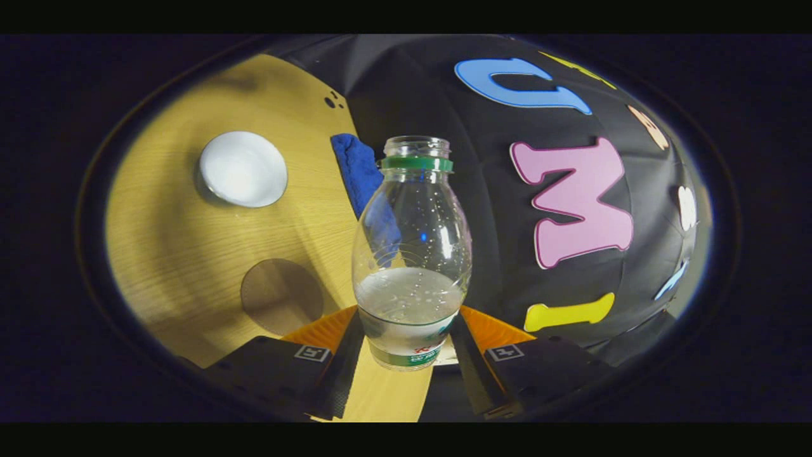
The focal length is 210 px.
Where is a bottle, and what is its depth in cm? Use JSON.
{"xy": [413, 235], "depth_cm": 9.1}
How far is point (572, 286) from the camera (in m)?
0.501
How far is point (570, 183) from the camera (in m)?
0.418
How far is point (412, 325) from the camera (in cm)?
10.4
